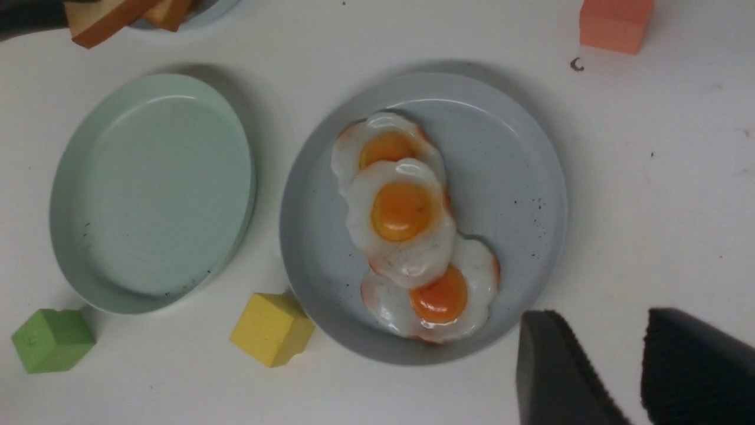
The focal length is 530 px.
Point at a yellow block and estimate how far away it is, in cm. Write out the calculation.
Location: (271, 327)
Edge pixels: (245, 307), (305, 348)
Span in the image = √((305 − 245)² + (348 − 307)²) = 73 px
Actual span ≈ 4.8 cm
Distance from the camera = focal length × actual span ÷ span in the image = 530 × 4.8 ÷ 73 = 34.8 cm
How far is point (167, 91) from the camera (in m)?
0.429
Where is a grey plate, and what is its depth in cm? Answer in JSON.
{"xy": [518, 177], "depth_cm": 33.1}
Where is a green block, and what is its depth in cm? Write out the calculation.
Location: (52, 340)
Edge pixels: (37, 310), (68, 369)
Span in the image = √((68 − 37)² + (369 − 310)²) = 67 px
Actual span ≈ 5.2 cm
Distance from the camera = focal length × actual span ÷ span in the image = 530 × 5.2 ÷ 67 = 41.1 cm
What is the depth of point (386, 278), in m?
0.340
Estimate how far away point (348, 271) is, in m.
0.357
